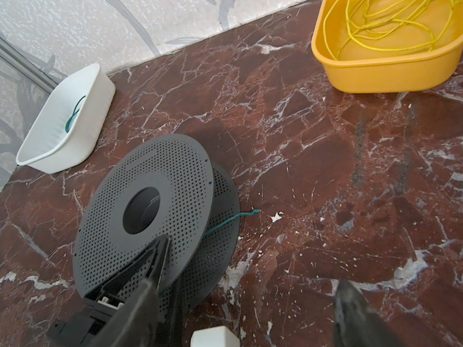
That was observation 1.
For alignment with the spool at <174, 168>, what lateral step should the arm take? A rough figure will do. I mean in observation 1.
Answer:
8cm to the left
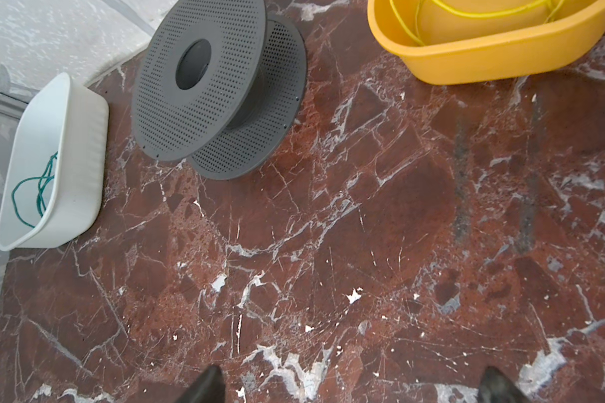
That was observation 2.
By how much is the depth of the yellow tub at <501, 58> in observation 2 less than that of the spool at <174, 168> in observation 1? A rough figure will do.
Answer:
12cm
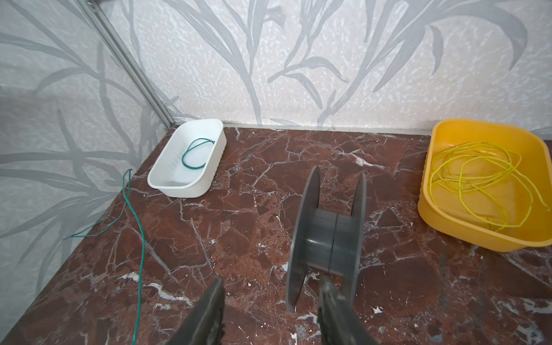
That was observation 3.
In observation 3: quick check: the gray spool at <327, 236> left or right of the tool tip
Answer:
right
